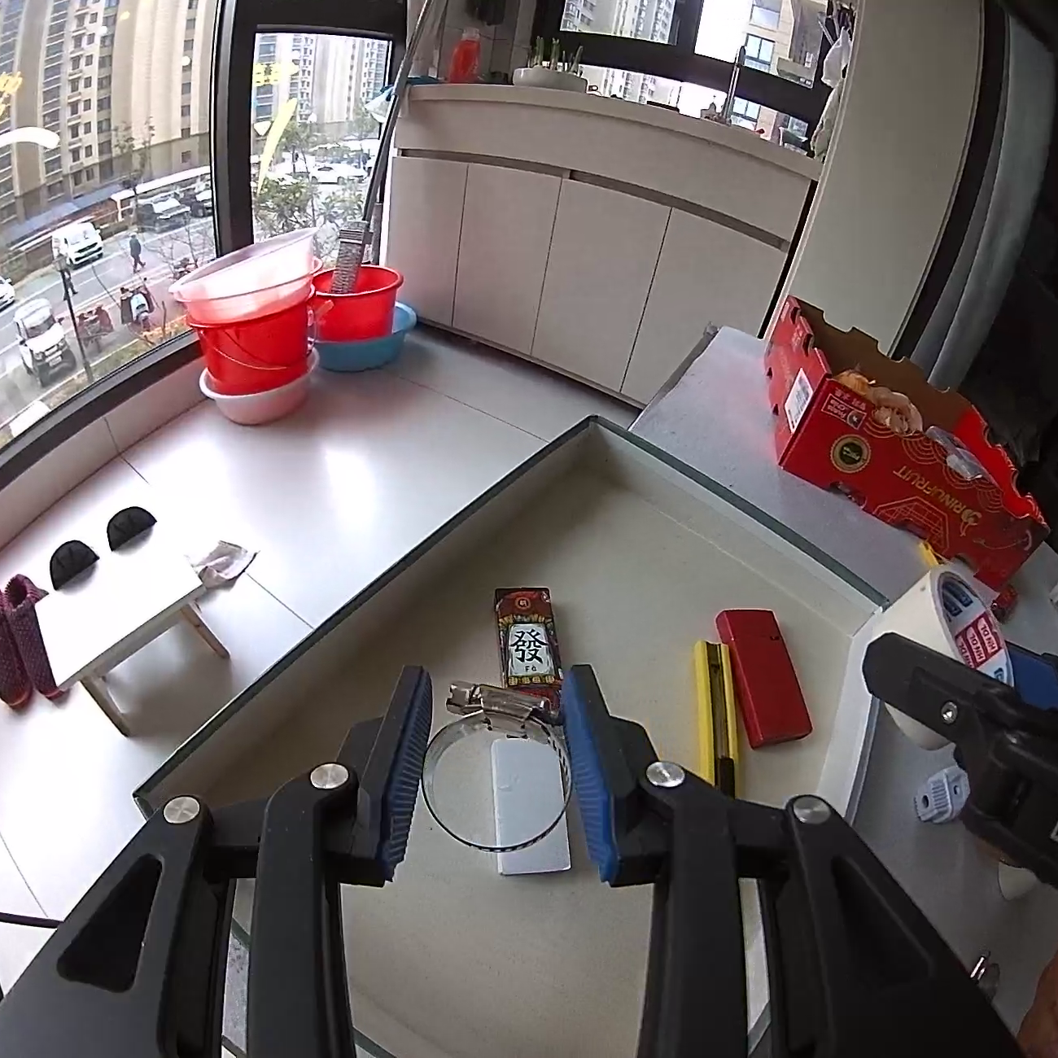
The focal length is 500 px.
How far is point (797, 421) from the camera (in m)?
0.318
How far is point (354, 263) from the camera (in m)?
1.191
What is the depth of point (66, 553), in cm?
55.1
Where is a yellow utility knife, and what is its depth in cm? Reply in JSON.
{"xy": [717, 717], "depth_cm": 18.7}
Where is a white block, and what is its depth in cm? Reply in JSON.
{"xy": [532, 806], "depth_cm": 15.3}
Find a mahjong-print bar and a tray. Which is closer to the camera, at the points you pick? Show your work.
Mahjong-print bar: at (528, 644), depth: about 19.7 cm
Tray: at (711, 505), depth: about 25.9 cm
Compare the depths: 19.7 < 25.9
Closer to the camera: mahjong-print bar
